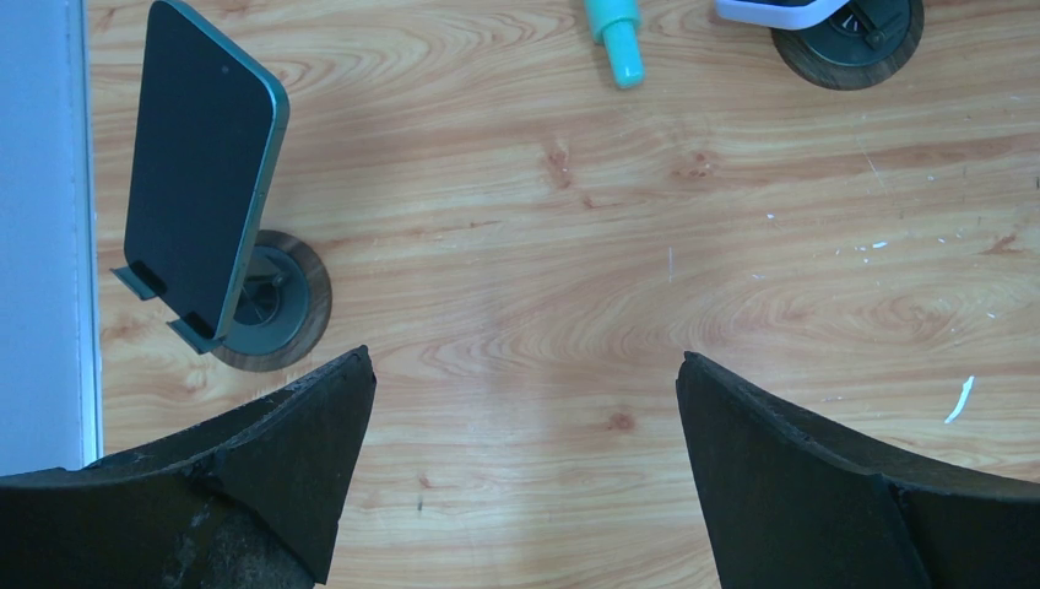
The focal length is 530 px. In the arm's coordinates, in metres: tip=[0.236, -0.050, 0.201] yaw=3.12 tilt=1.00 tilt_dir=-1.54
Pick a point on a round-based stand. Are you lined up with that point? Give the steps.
Round-based stand: at (283, 312)
Going straight down, the gripper lands at: (546, 360)
Error right in the image ≈ -0.169 m
Error up in the image ≈ 0.028 m
Image right, in the arm's axes = (cos(yaw), sin(yaw)) = (cos(3.12), sin(3.12)) = (-1.000, 0.022)
Image up, in the arm's axes = (-sin(yaw), cos(yaw)) = (-0.022, -1.000)
Move = error right × image right + error up × image up = -0.169 × (-1.000, 0.022) + 0.028 × (-0.022, -1.000) = (0.168, -0.032) m
Goal = tip + move = (0.236, -0.050) + (0.168, -0.032) = (0.404, -0.082) m
Distance to move = √(0.168² + (-0.032)²) = 0.171 m
Lined up (within 0.02 m)? 0.171 ≥ 0.02, so no
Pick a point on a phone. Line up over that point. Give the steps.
Phone: at (215, 98)
Going straight down, the gripper lands at: (546, 360)
Error right in the image ≈ -0.125 m
Error up in the image ≈ 0.100 m
Image right, in the arm's axes = (cos(yaw), sin(yaw)) = (cos(3.12), sin(3.12)) = (-1.000, 0.022)
Image up, in the arm's axes = (-sin(yaw), cos(yaw)) = (-0.022, -1.000)
Move = error right × image right + error up × image up = -0.125 × (-1.000, 0.022) + 0.100 × (-0.022, -1.000) = (0.123, -0.103) m
Goal = tip + move = (0.236, -0.050) + (0.123, -0.103) = (0.359, -0.153) m
Distance to move = √(0.123² + (-0.103)²) = 0.160 m
Lined up before moving (within 0.02 m)? 0.160 ≥ 0.02, so no
